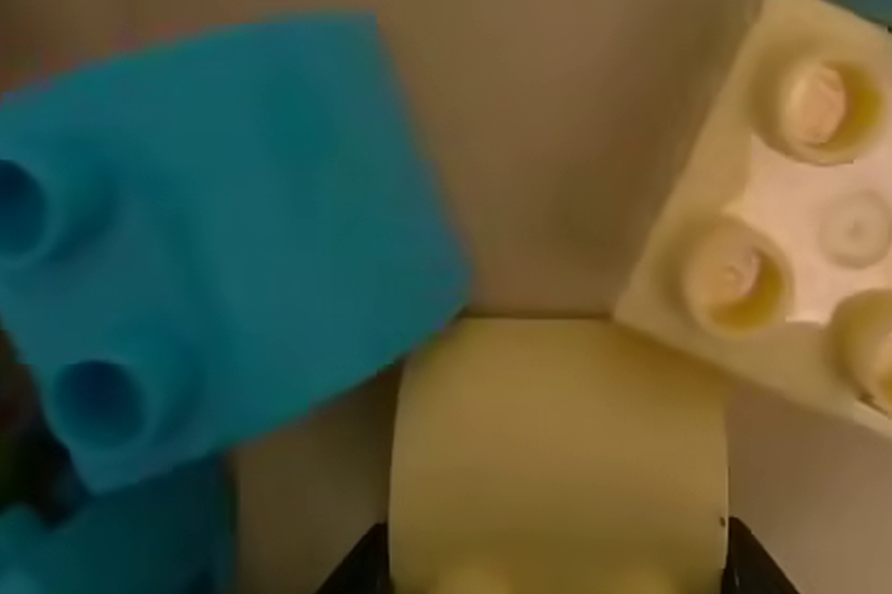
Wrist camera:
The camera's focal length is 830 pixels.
the teal block seen at <199, 224> width estimate:
4.0 cm
the teal block seen at <199, 224> depth value:
6.4 cm
